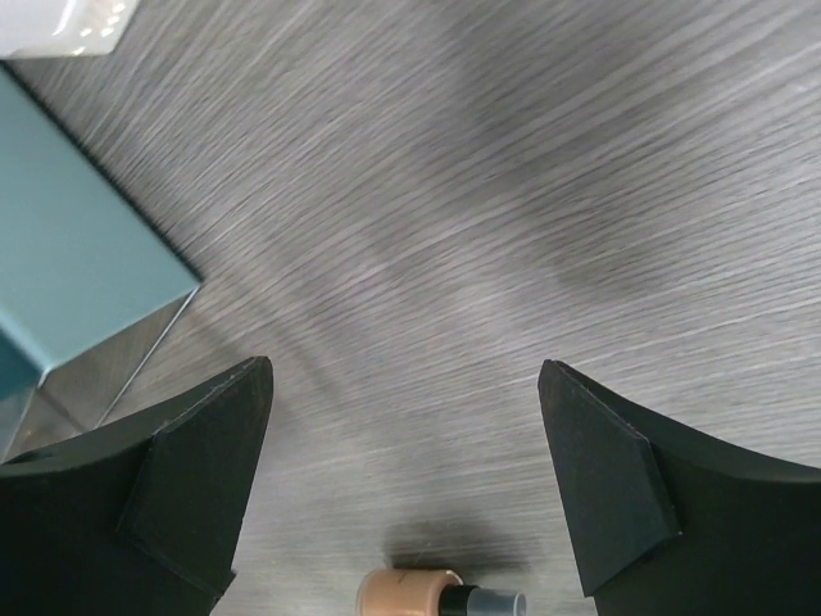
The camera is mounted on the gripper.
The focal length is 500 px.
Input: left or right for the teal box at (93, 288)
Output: left
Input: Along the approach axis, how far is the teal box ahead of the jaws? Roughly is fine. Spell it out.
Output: fifty-seven millimetres
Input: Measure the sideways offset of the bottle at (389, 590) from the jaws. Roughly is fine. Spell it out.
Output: ten millimetres to the left
